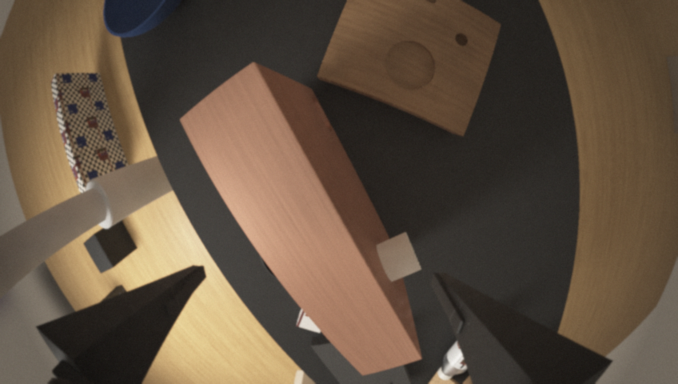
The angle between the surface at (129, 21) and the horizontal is 49°.
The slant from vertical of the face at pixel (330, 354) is 90°.
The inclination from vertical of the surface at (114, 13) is 18°.
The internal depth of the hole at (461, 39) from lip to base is 1 centimeter.
